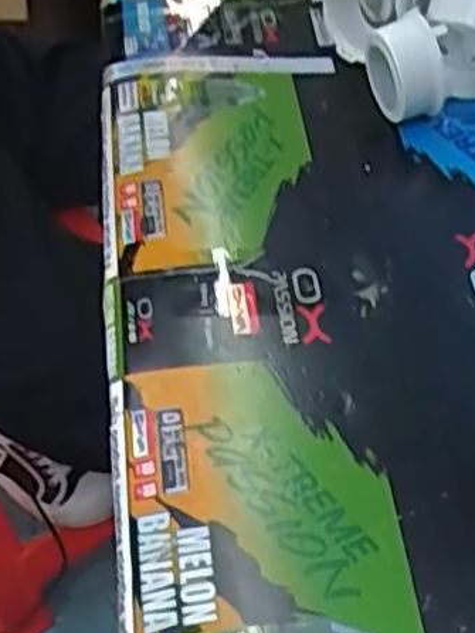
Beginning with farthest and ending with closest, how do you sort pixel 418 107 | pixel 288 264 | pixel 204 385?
pixel 418 107
pixel 288 264
pixel 204 385

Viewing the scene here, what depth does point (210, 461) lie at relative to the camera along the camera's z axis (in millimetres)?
345

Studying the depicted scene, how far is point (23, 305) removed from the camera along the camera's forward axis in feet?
2.29

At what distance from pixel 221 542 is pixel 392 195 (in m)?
0.23

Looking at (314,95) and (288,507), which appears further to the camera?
(314,95)

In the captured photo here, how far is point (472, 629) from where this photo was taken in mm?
290

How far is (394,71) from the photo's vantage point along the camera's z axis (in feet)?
1.58

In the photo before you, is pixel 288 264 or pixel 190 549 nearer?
pixel 190 549

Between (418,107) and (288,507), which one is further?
(418,107)

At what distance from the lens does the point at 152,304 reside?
40.5 cm

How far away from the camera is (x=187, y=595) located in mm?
304

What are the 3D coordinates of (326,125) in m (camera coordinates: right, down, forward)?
(0.054, -0.109, 0.508)

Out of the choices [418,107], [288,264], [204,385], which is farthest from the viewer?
[418,107]

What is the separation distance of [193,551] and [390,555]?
0.08 metres

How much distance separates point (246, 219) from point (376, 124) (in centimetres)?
11.6

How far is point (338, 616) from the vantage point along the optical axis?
29.5 cm

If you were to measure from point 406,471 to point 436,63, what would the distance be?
249 millimetres

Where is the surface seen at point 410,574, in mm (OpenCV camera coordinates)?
(67, 100, 304)

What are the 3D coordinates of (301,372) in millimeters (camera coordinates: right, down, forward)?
(29, 26, 375)

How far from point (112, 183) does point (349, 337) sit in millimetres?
159

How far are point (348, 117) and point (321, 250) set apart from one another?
12.4 cm

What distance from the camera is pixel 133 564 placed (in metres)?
0.32

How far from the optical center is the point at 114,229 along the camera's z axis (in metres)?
0.45
